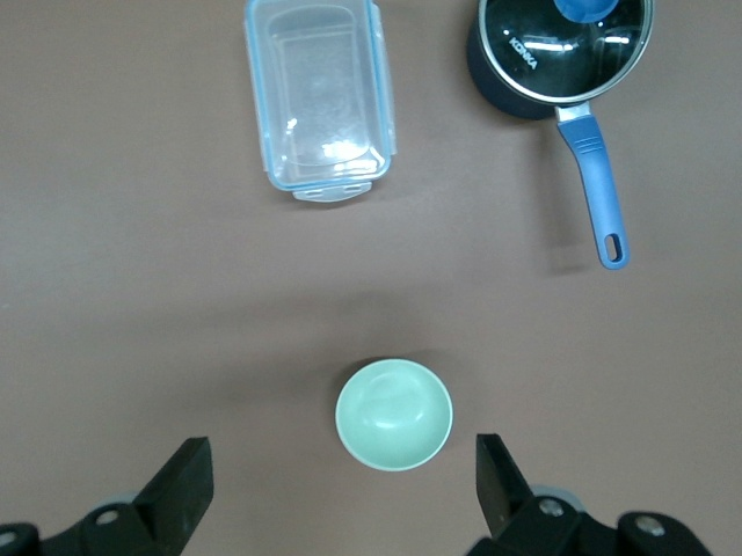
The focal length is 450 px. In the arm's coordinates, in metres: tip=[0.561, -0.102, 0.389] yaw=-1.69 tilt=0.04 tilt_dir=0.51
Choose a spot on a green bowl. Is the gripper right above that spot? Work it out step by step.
Green bowl: at (395, 408)
Where the gripper would land: (368, 301)
Error right in the image: about 0.032 m
Error up in the image: about -0.133 m
Image right, in the arm's axes = (cos(yaw), sin(yaw)) = (cos(-1.69), sin(-1.69)) = (-0.119, -0.993)
Image up, in the arm's axes = (-sin(yaw), cos(yaw)) = (0.993, -0.119)
Move = error right * image right + error up * image up = 0.032 * (-0.119, -0.993) + (-0.133) * (0.993, -0.119) = (-0.136, -0.016) m
Target = tip + move = (0.561, -0.102) + (-0.136, -0.016) = (0.425, -0.118) m
Length of the move = sqrt((-0.136)^2 + (-0.016)^2) = 0.137 m
Lined up (within 0.02 m)? 0.137 >= 0.02, so no
